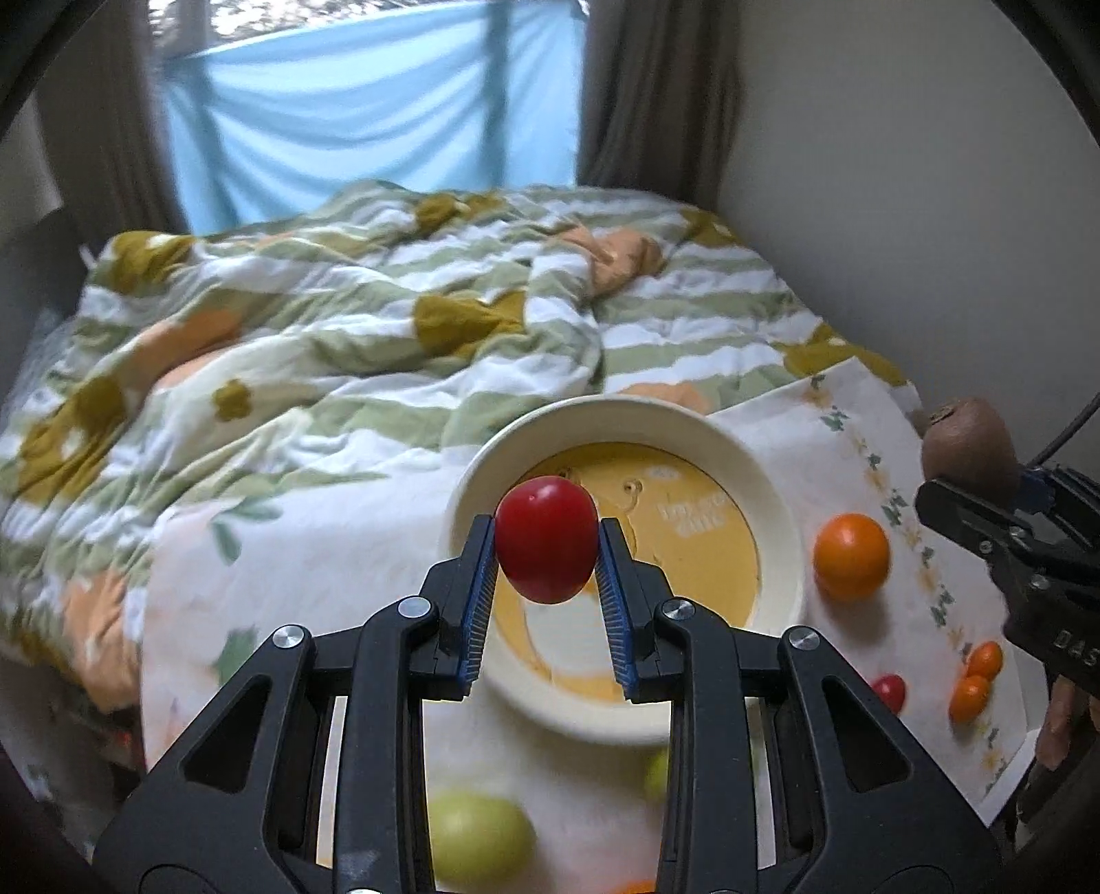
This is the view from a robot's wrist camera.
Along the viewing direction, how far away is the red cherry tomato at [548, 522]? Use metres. 0.102 metres
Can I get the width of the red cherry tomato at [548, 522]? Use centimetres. 2.6 centimetres
